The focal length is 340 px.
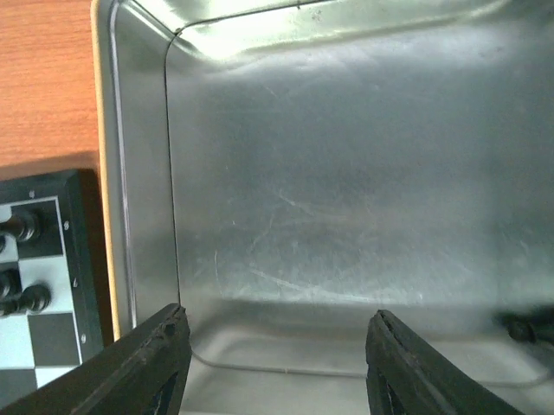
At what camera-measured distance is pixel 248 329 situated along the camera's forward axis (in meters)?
0.179

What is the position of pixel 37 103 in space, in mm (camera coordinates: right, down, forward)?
(-145, -62, 203)

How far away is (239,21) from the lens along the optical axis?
0.163 m

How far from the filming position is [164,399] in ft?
0.260

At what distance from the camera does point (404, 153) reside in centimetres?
15.7

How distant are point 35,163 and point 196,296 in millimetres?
131

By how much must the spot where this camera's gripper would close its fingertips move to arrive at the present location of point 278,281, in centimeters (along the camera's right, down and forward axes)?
(-0.1, 0.6, 7.8)

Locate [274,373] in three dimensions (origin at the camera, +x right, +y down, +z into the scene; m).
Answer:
(-0.001, 0.089, 0.178)

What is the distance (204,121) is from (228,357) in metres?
0.127

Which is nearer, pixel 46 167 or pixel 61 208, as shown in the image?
pixel 61 208

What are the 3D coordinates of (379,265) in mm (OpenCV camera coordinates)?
(49, 29, 163)

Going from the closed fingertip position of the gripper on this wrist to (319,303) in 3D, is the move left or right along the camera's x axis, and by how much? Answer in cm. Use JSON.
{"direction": "right", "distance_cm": 2.0}

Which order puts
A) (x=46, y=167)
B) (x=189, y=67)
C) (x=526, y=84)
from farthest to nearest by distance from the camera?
(x=46, y=167)
(x=189, y=67)
(x=526, y=84)

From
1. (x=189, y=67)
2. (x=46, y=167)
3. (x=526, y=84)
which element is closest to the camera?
(x=526, y=84)

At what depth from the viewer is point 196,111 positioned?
0.587ft

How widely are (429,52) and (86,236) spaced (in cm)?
19.6

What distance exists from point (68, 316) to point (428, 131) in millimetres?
211

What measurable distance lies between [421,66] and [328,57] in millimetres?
43

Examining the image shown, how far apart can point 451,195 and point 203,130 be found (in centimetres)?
12.6

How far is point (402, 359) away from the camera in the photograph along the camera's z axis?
6.7cm

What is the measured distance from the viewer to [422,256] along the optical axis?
15.8 centimetres

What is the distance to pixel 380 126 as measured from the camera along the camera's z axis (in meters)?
0.159

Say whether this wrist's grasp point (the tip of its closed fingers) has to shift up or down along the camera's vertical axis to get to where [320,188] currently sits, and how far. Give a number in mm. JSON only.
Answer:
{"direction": "up", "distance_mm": 41}

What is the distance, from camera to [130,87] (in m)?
0.144

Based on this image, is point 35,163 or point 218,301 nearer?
point 218,301

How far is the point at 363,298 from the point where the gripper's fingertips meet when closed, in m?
0.082
